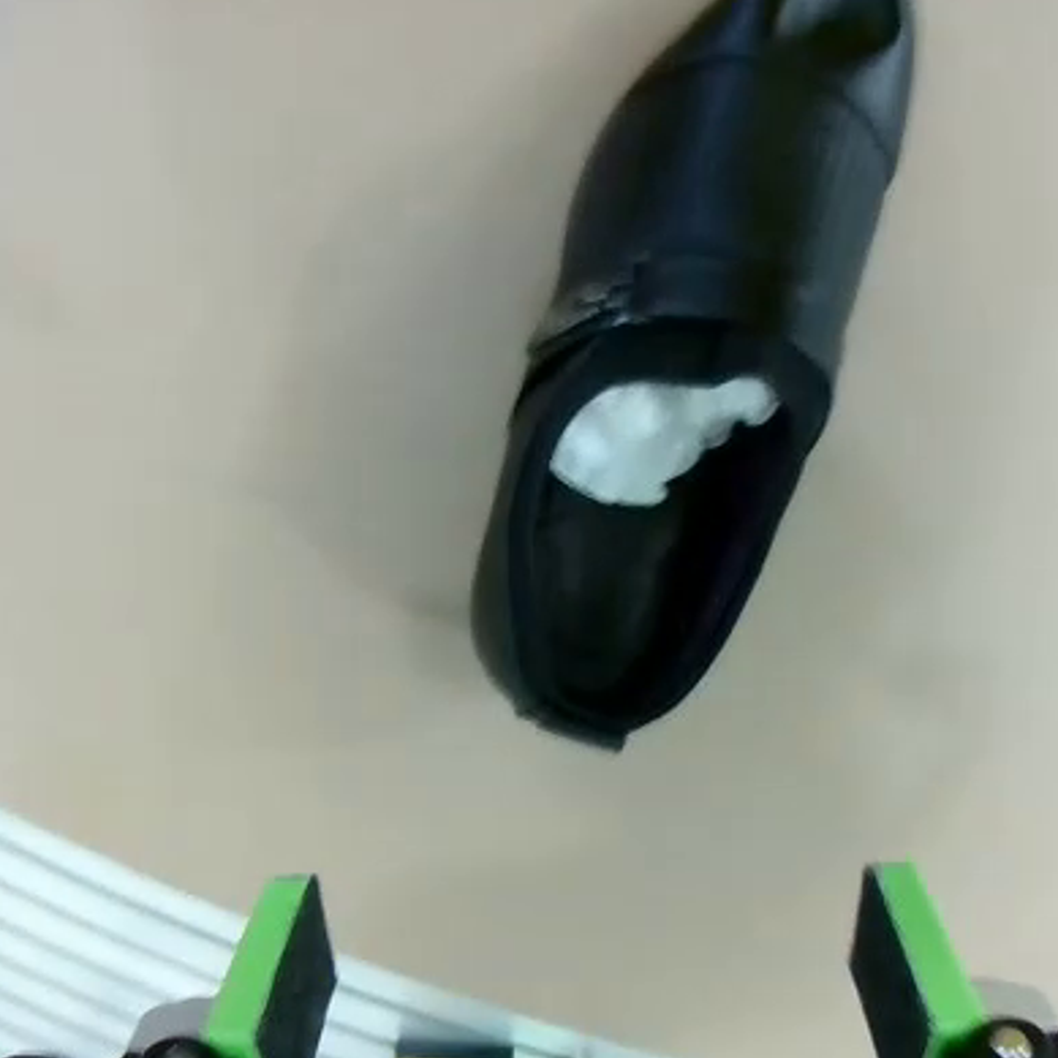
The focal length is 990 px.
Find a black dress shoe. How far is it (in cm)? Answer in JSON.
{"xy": [727, 202], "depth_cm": 24.8}
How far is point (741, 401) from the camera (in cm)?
27.6
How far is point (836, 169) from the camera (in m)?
0.260
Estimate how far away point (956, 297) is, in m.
0.325
